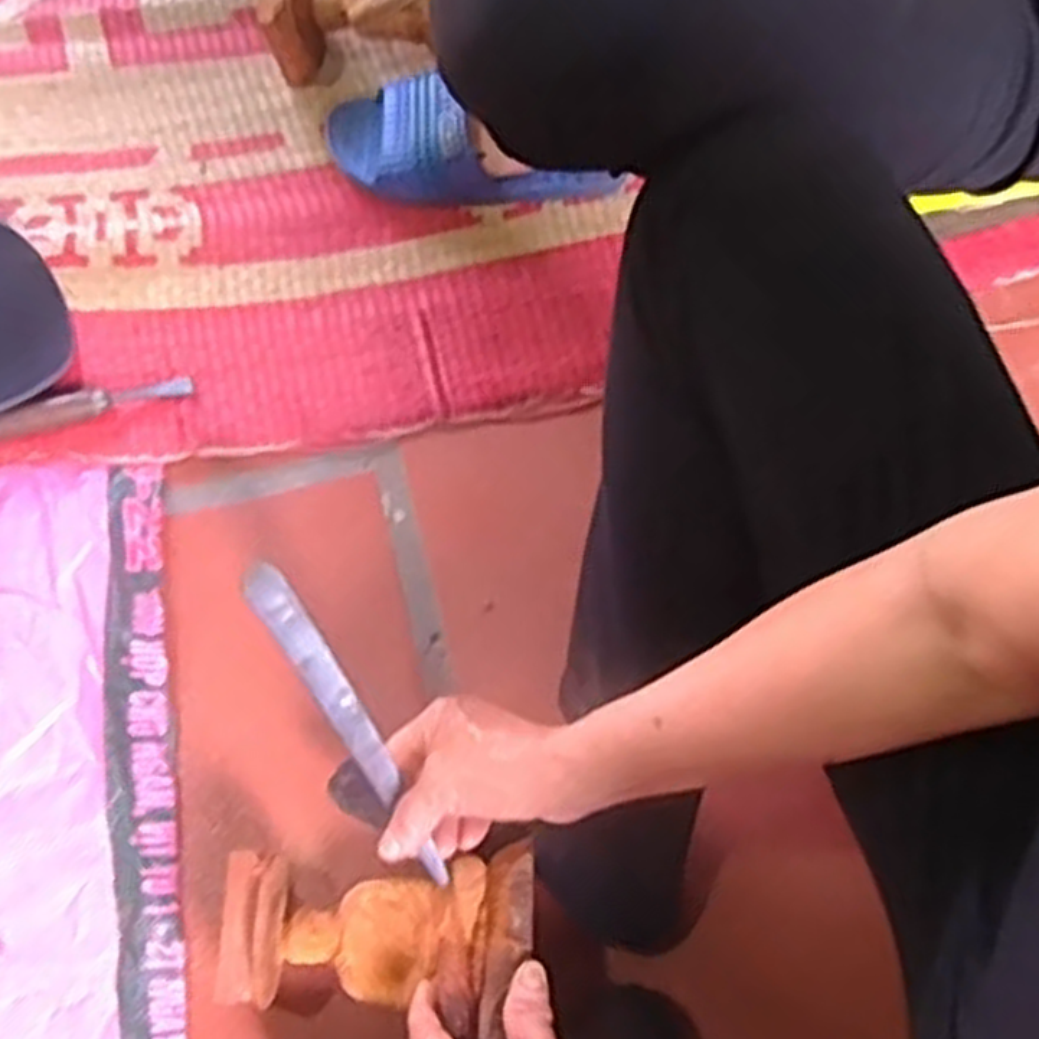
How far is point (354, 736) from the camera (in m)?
0.579
